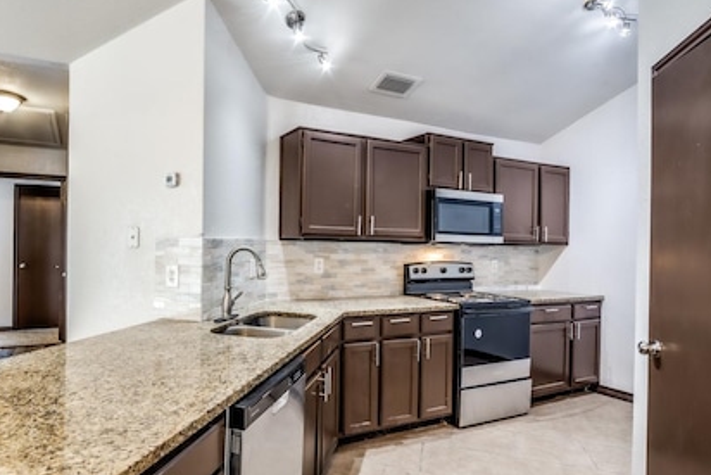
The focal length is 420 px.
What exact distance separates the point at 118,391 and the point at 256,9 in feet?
6.97

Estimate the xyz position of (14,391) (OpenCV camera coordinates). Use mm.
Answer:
(-944, 426, 1004)

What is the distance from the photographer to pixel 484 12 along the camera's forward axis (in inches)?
113

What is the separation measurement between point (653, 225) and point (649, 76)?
25.8 inches

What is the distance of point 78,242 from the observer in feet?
7.54

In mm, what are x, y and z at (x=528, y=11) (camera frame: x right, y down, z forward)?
(1042, -1422, 2964)

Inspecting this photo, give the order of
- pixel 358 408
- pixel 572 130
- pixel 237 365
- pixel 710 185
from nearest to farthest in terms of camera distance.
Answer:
1. pixel 237 365
2. pixel 710 185
3. pixel 358 408
4. pixel 572 130

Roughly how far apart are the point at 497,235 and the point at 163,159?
9.44 ft

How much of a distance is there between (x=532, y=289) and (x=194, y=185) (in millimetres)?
3871

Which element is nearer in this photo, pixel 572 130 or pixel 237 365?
pixel 237 365

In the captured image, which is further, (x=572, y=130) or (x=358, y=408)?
(x=572, y=130)

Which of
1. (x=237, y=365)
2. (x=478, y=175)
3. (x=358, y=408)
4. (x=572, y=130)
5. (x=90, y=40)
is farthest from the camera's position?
(x=572, y=130)

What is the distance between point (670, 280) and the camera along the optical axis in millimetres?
1893

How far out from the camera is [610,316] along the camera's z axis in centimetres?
436

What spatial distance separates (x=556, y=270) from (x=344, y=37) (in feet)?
11.0

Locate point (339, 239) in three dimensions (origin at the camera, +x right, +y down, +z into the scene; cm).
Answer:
(-16, 2, 322)

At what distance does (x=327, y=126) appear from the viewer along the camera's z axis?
3.57 metres

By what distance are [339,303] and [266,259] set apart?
2.08ft

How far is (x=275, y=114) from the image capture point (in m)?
3.32

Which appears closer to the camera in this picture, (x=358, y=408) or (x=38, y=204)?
(x=358, y=408)

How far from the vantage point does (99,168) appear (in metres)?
2.26

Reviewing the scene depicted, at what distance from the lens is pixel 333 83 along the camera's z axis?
10.7 feet

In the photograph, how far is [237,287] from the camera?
258 centimetres
